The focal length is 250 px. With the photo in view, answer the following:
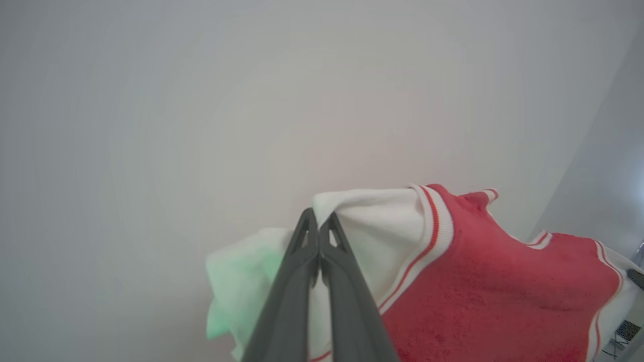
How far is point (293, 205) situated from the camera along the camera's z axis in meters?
0.24

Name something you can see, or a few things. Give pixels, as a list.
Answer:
- garment (483,282)

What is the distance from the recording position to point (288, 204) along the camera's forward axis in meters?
0.23
